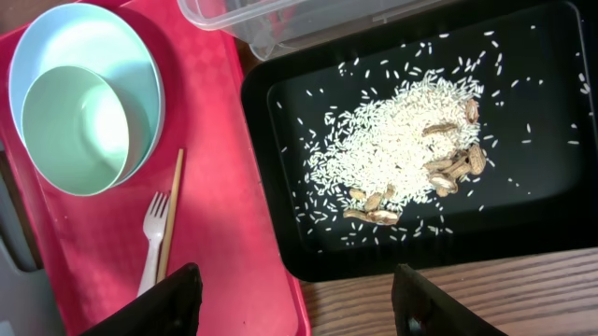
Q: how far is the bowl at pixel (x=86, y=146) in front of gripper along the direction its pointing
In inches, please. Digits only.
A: 9.1
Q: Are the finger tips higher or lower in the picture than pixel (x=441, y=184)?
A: lower
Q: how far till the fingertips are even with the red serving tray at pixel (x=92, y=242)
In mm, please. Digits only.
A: 207
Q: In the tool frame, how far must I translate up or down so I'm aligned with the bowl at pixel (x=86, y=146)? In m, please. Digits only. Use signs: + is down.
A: +0.042
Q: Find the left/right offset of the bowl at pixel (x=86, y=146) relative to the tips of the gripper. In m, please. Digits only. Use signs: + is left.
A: +0.228
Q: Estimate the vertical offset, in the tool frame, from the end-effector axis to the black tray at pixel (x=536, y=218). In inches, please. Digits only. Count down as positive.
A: +2.7
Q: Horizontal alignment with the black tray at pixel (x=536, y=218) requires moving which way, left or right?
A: right
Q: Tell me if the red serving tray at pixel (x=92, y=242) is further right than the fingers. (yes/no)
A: no
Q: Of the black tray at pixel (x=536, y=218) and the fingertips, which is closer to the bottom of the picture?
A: the fingertips
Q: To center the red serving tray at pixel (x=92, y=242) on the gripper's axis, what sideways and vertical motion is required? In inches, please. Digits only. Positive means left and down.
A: (+9.4, +6.0)
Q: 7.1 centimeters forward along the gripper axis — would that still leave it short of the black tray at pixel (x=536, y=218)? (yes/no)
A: yes
